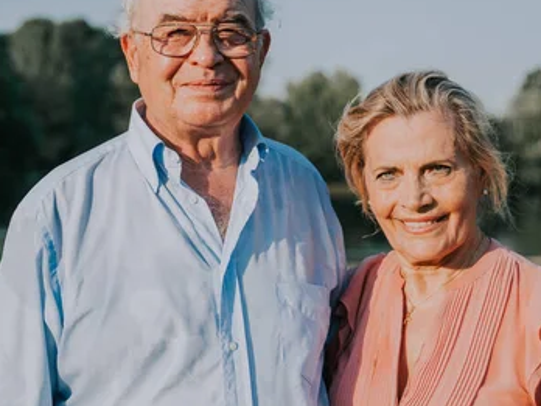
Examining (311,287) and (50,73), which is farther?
(50,73)

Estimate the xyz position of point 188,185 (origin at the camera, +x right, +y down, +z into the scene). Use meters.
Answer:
(-0.20, -0.04, 2.37)

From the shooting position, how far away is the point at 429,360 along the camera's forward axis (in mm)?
2277

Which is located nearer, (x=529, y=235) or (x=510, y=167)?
(x=510, y=167)

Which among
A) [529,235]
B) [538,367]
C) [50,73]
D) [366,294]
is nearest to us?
[538,367]

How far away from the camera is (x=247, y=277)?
2.28m

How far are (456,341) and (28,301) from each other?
3.24 ft

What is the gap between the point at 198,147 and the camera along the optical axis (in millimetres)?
2419

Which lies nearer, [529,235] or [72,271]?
[72,271]

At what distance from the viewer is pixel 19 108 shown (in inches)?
1154

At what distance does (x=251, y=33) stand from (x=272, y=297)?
0.66 metres

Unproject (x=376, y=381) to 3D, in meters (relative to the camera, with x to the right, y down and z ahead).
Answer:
(0.26, 0.43, 2.32)

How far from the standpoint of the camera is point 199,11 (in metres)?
2.32

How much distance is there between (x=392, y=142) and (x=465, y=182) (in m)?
0.21

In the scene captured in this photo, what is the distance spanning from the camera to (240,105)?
240cm

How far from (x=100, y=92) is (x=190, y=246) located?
43916 mm

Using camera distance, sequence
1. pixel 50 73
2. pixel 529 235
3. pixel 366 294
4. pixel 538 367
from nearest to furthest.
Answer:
pixel 538 367 < pixel 366 294 < pixel 529 235 < pixel 50 73

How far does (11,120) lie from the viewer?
28691mm

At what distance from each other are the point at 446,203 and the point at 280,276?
45 cm

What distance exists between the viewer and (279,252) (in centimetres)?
237

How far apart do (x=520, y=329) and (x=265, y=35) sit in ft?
3.20

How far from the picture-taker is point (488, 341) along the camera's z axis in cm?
223

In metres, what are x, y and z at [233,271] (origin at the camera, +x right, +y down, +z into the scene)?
(-0.09, 0.16, 2.26)
